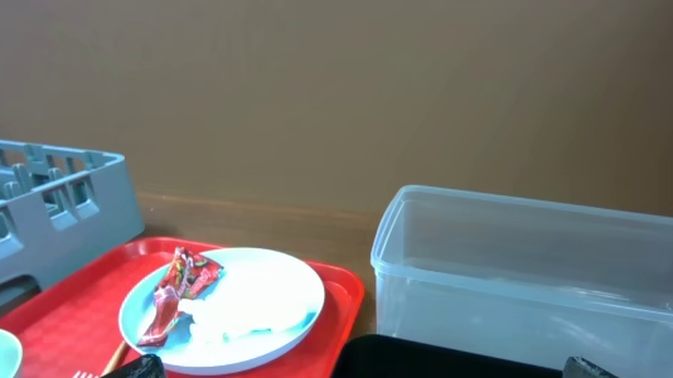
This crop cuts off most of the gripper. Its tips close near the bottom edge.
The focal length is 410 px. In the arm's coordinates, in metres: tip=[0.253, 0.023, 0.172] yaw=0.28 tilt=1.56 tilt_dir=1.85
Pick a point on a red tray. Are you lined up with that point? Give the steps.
Red tray: pixel (62, 323)
Where the gripper would land if it went straight down: below the image
Gap right in the image: about -0.269 m
Gap up in the image: about 0.228 m
Image right, in the arm's axes = (cos(yaw), sin(yaw)) = (cos(0.28), sin(0.28)) = (0.961, 0.276)
Image up, in the arm's axes = (-sin(yaw), cos(yaw)) = (-0.276, 0.961)
Move = gap right * image right + gap up * image up = -0.269 * (0.961, 0.276) + 0.228 * (-0.276, 0.961) = (-0.321, 0.145) m
Target = tip + move = (0.253, 0.023) + (-0.321, 0.145) = (-0.068, 0.168) m
Distance to move = sqrt((-0.321)^2 + 0.145^2) = 0.352 m
Lined up (within 0.02 m)? 0.352 >= 0.02, so no
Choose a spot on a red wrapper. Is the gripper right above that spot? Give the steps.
Red wrapper: pixel (194, 271)
Where the gripper would land if it went straight down: below the image
Gap right in the image: about -0.169 m
Gap up in the image: about 0.295 m
Image right, in the arm's axes = (cos(yaw), sin(yaw)) = (cos(0.28), sin(0.28)) = (0.961, 0.276)
Image up, in the arm's axes = (-sin(yaw), cos(yaw)) = (-0.276, 0.961)
Move = gap right * image right + gap up * image up = -0.169 * (0.961, 0.276) + 0.295 * (-0.276, 0.961) = (-0.244, 0.237) m
Target = tip + move = (0.253, 0.023) + (-0.244, 0.237) = (0.009, 0.260) m
Distance to move = sqrt((-0.244)^2 + 0.237^2) = 0.340 m
Lined up (within 0.02 m)? 0.340 >= 0.02, so no
